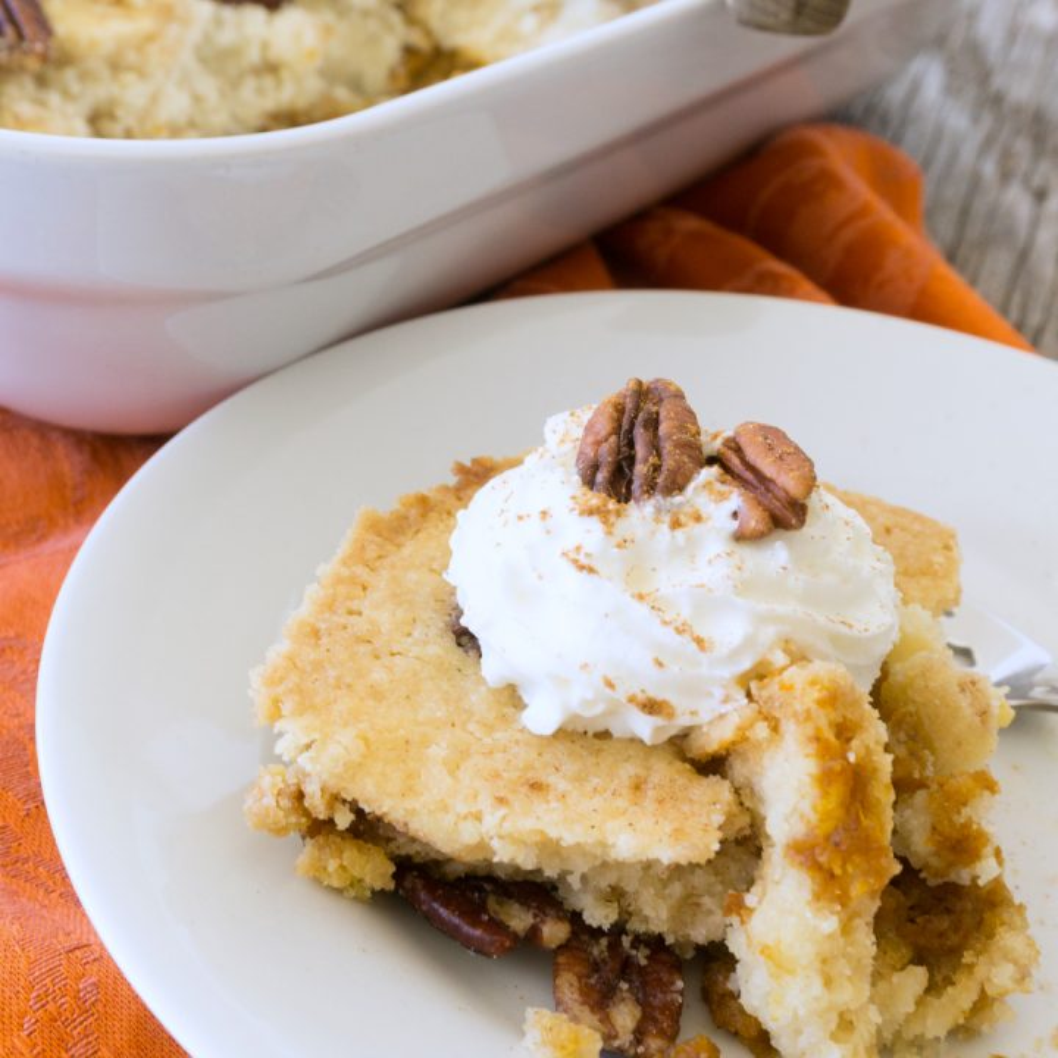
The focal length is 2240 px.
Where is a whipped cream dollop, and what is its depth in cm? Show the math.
Location: (657, 597)
Opposite edges: (445, 575), (895, 610)
Size in pixels = √((895 - 445)² + (610 - 575)²) = 451 px
Physical size ≈ 6.2 cm
Distance = focal length · physical size / size in pixels = 2240 · 6.2 / 451 = 30.8 cm
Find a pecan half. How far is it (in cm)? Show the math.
Location: (485, 910)
Opposite edges: (397, 889), (569, 930)
Size in pixels = √((569 - 397)² + (930 - 889)²) = 177 px
Physical size ≈ 2.4 cm
Distance = focal length · physical size / size in pixels = 2240 · 2.4 / 177 = 30.4 cm
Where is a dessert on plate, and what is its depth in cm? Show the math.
Location: (659, 738)
Opposite edges: (318, 579), (1023, 914)
Size in pixels = √((1023 - 318)² + (914 - 579)²) = 781 px
Physical size ≈ 10.6 cm
Distance = focal length · physical size / size in pixels = 2240 · 10.6 / 781 = 30.4 cm
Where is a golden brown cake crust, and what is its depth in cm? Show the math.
Location: (462, 729)
Opposite edges: (303, 606), (704, 861)
Size in pixels = √((704 - 303)² + (861 - 606)²) = 475 px
Physical size ≈ 6.5 cm
Distance = focal length · physical size / size in pixels = 2240 · 6.5 / 475 = 30.7 cm
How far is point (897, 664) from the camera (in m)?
0.32
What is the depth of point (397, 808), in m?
0.30
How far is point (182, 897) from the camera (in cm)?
29.5
